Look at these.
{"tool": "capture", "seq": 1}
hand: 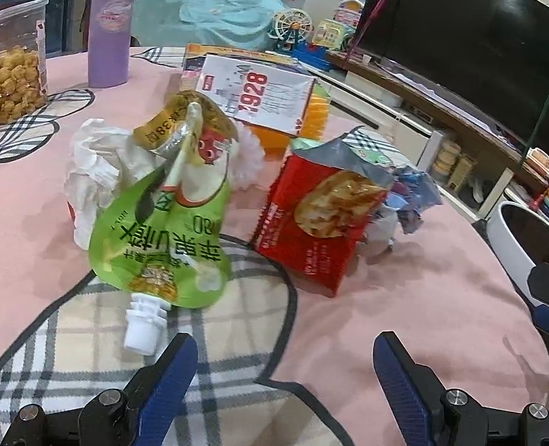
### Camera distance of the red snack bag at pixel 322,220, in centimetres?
16.1 cm

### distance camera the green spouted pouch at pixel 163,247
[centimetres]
14.0 cm

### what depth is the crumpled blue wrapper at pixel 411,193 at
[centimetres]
19.7 cm

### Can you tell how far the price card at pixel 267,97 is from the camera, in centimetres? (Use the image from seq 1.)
21.1 cm

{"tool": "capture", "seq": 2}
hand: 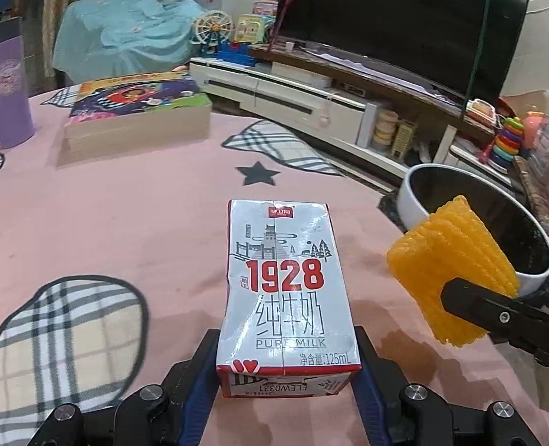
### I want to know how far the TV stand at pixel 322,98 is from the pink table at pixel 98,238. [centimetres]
132.9 cm

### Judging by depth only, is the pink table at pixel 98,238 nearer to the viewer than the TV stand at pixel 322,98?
yep

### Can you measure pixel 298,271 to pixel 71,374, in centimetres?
14.0 cm

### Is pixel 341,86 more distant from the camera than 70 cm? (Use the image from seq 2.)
yep

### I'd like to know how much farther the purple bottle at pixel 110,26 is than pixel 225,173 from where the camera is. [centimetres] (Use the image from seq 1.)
12.1 cm

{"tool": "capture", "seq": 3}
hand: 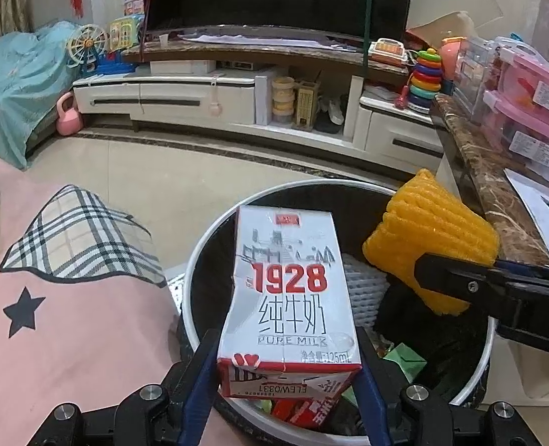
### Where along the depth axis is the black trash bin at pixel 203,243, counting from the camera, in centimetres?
20.0 cm

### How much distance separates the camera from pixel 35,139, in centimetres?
131.7 cm

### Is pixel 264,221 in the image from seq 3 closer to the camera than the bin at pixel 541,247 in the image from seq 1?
yep

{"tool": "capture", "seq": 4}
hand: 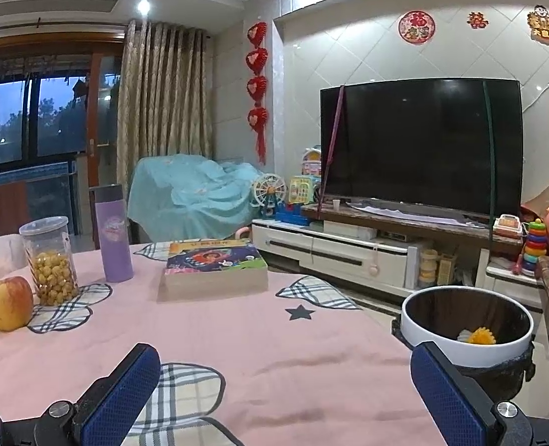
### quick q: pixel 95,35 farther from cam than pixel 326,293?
yep

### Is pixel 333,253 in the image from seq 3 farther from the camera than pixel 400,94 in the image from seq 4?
nope

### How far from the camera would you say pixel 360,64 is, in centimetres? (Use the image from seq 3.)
96.8 cm

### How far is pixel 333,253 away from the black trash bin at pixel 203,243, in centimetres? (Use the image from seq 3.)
10.5 cm

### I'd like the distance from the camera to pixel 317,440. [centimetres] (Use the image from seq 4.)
20.4 cm

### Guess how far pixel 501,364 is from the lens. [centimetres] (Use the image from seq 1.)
15.6 cm

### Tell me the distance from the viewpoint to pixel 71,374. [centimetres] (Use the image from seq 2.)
12.9 cm

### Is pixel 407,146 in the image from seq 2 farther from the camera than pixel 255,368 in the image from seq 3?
yep

